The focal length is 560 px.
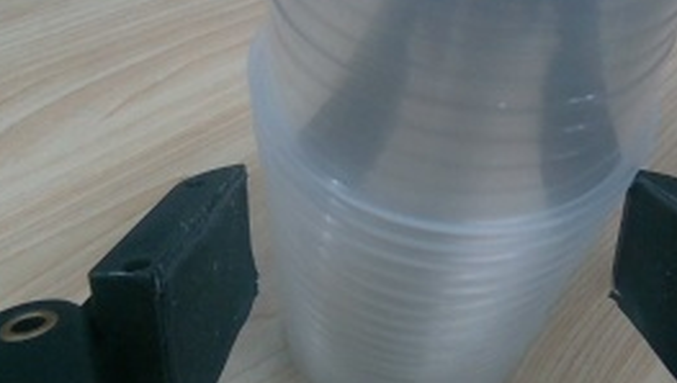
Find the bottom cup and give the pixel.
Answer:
(418,304)

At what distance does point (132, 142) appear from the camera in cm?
22.0

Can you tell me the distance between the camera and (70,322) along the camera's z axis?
6.6cm

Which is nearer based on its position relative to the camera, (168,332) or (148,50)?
(168,332)

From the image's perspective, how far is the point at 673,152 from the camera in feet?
0.72

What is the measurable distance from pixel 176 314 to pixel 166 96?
18.1 cm

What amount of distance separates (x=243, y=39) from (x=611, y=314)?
192 mm

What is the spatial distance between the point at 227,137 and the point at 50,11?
12.1 cm

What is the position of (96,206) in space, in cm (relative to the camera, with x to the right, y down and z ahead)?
(-8.3, 0.5, 20.1)

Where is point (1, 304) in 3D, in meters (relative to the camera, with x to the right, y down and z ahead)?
(-0.102, 0.034, 0.178)

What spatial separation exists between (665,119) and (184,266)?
231 millimetres

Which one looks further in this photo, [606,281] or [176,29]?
[176,29]

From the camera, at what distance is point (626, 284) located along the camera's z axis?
9.5 centimetres

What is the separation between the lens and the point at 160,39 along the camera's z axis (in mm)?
260

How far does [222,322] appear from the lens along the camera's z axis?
0.287 feet

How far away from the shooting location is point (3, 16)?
10.53 inches

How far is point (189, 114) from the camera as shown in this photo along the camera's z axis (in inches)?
9.03
